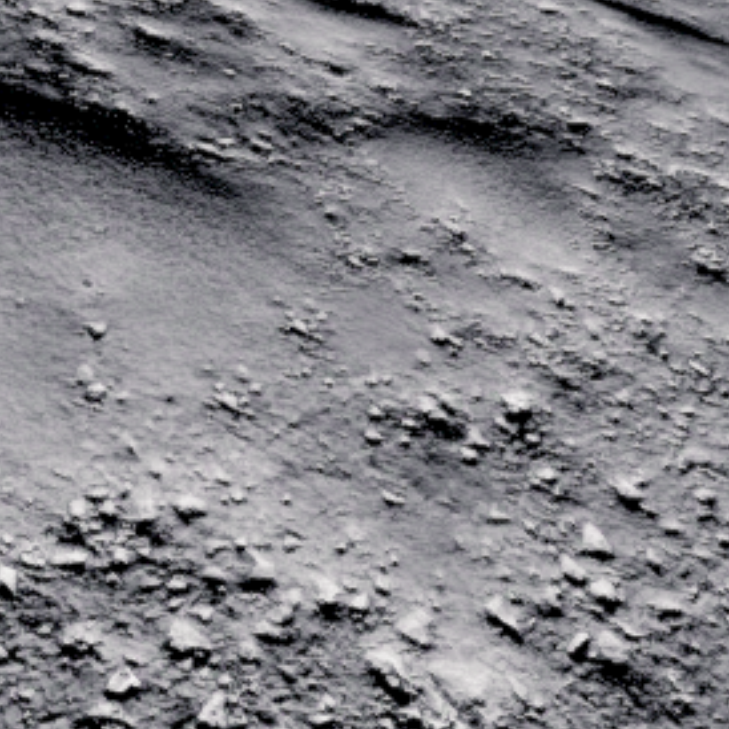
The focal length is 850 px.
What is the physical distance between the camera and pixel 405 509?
210cm

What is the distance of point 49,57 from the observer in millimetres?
2870

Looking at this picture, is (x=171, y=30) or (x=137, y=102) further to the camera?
(x=171, y=30)

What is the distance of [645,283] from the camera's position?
126 inches

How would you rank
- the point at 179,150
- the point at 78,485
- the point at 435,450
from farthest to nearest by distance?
the point at 179,150 > the point at 435,450 > the point at 78,485

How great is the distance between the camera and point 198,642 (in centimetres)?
169

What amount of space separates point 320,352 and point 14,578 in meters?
1.03

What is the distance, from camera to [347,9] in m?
4.04

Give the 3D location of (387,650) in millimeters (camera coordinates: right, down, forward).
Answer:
(29, 574, 1843)

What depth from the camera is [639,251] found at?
11.0 ft

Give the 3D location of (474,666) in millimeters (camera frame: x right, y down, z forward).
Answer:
(208, 612, 1902)

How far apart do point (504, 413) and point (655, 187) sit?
5.80 ft

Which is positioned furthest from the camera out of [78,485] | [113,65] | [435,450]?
[113,65]

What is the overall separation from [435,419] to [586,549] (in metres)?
0.47

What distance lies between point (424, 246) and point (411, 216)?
6.1 inches

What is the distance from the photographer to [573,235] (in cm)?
326

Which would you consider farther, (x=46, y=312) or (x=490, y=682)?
(x=46, y=312)

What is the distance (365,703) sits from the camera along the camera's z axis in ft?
5.74

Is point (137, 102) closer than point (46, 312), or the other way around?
point (46, 312)

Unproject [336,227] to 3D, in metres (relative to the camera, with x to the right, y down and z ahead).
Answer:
(-0.10, -0.45, 2.77)

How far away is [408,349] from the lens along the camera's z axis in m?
2.49

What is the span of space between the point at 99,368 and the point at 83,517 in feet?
1.36

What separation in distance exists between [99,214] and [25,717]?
1.42m
